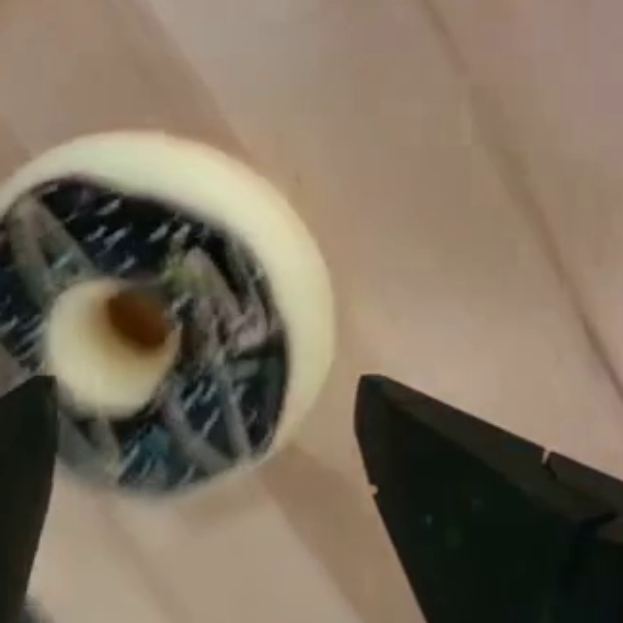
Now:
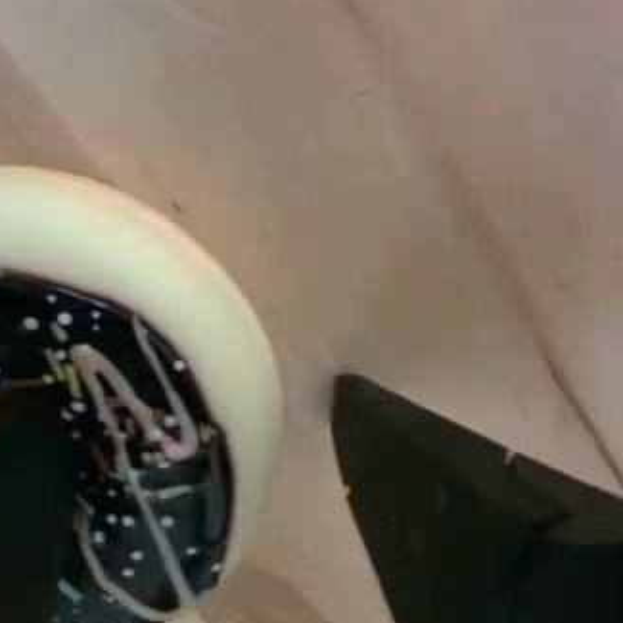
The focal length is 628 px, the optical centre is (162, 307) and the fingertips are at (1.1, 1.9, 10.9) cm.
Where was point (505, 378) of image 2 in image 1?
[541, 329]
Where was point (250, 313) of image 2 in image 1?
[317, 252]
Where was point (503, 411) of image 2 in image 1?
[541, 358]
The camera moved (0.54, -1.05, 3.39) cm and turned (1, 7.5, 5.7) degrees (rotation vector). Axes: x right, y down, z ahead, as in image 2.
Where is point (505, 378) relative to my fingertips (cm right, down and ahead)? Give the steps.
Match in image 1: (541, 329)
Lens distortion: small
With the camera's turn undone = (541, 329) rotated by (-1, -7.5, -5.7) degrees = (437, 307)
Shift in y = 307 - 378 = -71 px
Pixels from centre = 307 - 307 = 0 px
Depth = (focal length * move down - pixels from centre * move ahead) / shift = (628 * (-1.05) - 0 * 3.39) / (-71) = (-659.4 - 0) / (-71) = -659.4 / (-71) = 9.3 cm
Right of the camera = (x - centre x) * depth / focal length = (505 - 162) * 9.3 / 628 = 5.1 cm
Down from the camera = (y - centre y) * depth / focal length = (378 - 307) * 9.3 / 628 = 1.1 cm
From the fingertips = (right, down, depth) - fingertips = (5.1, 1.1, 9.3) - (1.1, 1.9, 10.9) = (4.0, -0.8, -1.6) cm
Between the fingers? maybe
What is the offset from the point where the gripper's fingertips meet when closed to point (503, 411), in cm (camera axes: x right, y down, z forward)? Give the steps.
Match in image 1: (541, 358)
Lens distortion: small
With the camera's turn undone = (541, 358) rotated by (-1, -7.5, -5.7) degrees = (440, 334)
Shift in y = 334 - 411 = -77 px
Pixels from centre = 334 - 307 = 27 px
Depth = (focal length * move down - pixels from centre * move ahead) / shift = (628 * (-1.05) - 27 * 3.39) / (-77) = (-659.4 - 91.53) / (-77) = -750.93 / (-77) = 9.8 cm
Right of the camera = (x - centre x) * depth / focal length = (503 - 162) * 9.8 / 628 = 5.3 cm
Down from the camera = (y - centre y) * depth / focal length = (411 - 307) * 9.8 / 628 = 1.6 cm
From the fingertips = (right, down, depth) - fingertips = (5.3, 1.6, 9.8) - (1.1, 1.9, 10.9) = (4.2, -0.3, -1.1) cm
Between the fingers? maybe
